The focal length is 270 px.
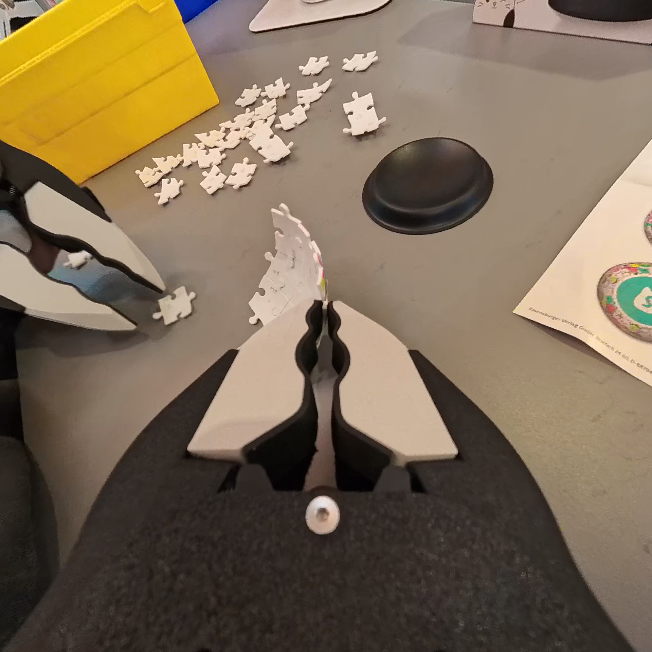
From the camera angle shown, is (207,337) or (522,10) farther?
(522,10)

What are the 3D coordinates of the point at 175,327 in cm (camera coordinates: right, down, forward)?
(-12.0, 0.1, 21.7)

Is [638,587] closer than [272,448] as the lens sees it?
No

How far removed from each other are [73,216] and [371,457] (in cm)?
23.7

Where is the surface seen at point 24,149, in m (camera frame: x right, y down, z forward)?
(-0.341, -0.200, 0.310)

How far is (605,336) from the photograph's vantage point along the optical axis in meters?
0.135

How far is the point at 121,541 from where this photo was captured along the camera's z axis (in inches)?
1.92

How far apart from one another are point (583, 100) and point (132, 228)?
0.408 meters

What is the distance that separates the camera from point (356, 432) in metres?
0.068

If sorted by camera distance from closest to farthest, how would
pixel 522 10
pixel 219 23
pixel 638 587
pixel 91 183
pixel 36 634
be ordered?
pixel 36 634 → pixel 638 587 → pixel 522 10 → pixel 91 183 → pixel 219 23

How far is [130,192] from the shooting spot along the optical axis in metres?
0.321

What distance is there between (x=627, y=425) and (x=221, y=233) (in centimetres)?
29.1

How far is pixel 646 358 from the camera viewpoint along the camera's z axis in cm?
12.9

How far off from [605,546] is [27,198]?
34.5cm

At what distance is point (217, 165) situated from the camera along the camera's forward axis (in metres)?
0.295

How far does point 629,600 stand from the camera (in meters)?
0.101

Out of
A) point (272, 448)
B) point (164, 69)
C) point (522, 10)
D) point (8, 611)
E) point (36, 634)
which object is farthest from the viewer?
point (164, 69)

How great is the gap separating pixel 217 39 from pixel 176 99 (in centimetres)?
22.5

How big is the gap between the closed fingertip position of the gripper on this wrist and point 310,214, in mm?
120

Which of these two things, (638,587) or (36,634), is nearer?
(36,634)

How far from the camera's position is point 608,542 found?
0.108m

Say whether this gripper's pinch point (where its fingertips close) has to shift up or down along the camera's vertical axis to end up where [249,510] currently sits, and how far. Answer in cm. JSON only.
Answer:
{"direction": "down", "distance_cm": 4.4}

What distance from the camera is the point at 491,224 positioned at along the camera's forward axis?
0.180m

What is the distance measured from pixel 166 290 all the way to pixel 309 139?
0.650 ft

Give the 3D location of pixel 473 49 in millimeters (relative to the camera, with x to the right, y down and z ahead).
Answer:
(139, -260, 258)

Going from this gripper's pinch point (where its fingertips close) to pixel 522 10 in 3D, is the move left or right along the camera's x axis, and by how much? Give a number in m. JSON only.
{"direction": "right", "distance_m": 0.174}

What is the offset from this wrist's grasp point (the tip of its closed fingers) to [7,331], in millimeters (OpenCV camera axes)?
(-308, 15, 122)
